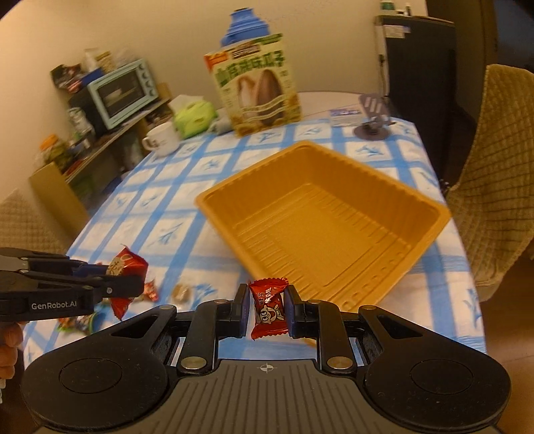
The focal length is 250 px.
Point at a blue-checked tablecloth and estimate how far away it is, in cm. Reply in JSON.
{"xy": [174, 200], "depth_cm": 49.2}
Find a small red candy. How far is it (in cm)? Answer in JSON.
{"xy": [269, 307], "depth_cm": 12.7}
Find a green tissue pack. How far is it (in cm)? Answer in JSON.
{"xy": [195, 117], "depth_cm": 71.1}
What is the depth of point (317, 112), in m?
0.65
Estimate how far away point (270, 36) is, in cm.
45.3
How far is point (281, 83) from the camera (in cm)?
54.3
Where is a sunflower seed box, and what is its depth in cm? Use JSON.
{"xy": [257, 86], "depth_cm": 54.0}
